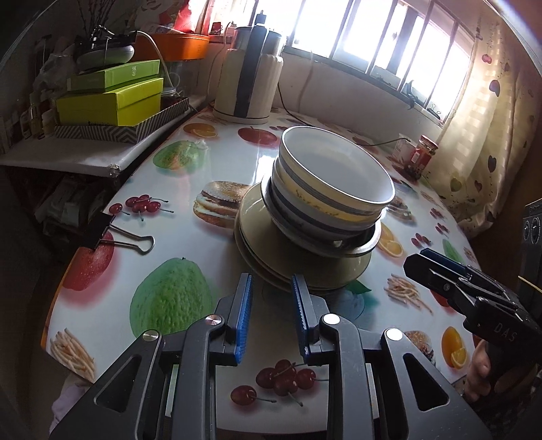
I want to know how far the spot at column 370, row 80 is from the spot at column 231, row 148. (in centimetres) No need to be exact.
57

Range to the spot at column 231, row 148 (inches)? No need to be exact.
13

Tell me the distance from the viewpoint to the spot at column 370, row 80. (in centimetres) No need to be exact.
52

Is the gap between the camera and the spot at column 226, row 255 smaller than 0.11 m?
Nope.

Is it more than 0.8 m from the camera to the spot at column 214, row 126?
Nope.

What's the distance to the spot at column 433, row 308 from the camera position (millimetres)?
207

